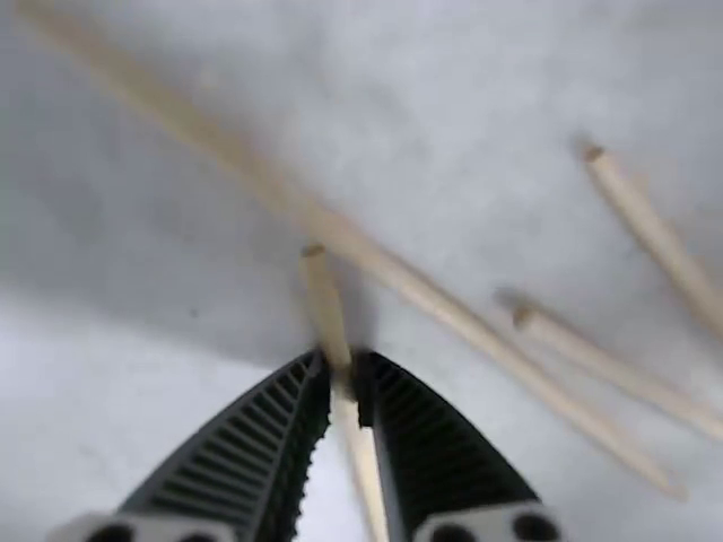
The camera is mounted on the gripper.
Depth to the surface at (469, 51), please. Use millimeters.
79 millimetres
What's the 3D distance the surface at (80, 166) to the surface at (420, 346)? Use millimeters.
82 millimetres
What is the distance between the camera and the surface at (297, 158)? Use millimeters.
92 millimetres
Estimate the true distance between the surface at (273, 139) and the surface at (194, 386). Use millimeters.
76 millimetres
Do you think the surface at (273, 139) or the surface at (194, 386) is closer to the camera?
the surface at (273, 139)
